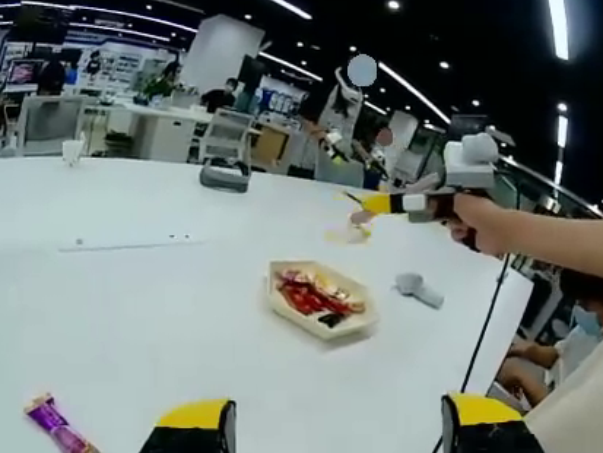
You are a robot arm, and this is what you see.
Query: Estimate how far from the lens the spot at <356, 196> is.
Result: 161.4 cm
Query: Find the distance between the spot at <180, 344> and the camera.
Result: 35.2 cm
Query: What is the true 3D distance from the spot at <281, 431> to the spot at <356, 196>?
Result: 142.3 cm
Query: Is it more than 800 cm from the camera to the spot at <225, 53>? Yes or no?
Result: no
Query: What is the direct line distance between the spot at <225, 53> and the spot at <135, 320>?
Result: 577.9 cm
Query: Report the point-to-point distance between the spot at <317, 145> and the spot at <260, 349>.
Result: 143.3 cm
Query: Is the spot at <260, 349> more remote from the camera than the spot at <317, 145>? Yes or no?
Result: no
